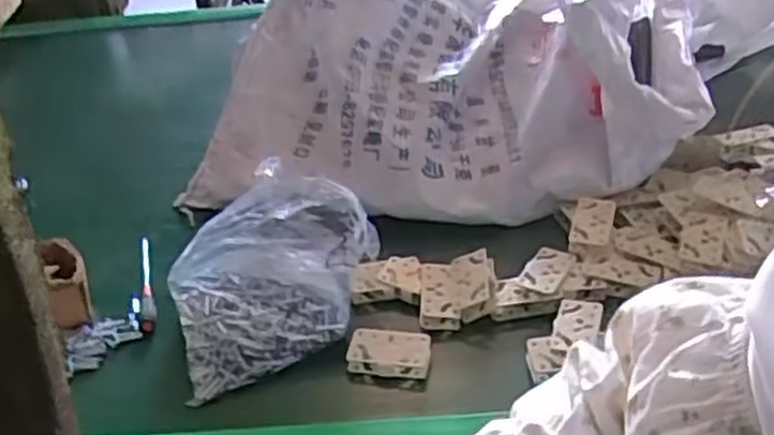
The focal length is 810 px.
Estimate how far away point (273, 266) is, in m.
0.801
